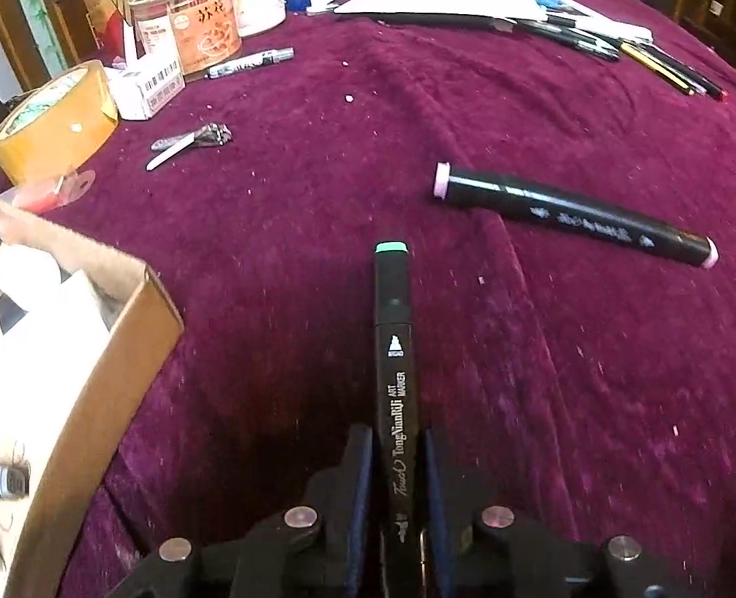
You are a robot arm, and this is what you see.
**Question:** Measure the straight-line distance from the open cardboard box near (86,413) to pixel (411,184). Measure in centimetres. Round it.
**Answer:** 17 centimetres

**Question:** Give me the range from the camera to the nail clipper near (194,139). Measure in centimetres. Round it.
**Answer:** 22 centimetres

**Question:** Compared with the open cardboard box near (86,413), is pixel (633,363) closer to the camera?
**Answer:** no

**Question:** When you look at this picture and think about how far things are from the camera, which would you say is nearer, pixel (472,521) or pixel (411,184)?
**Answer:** pixel (472,521)

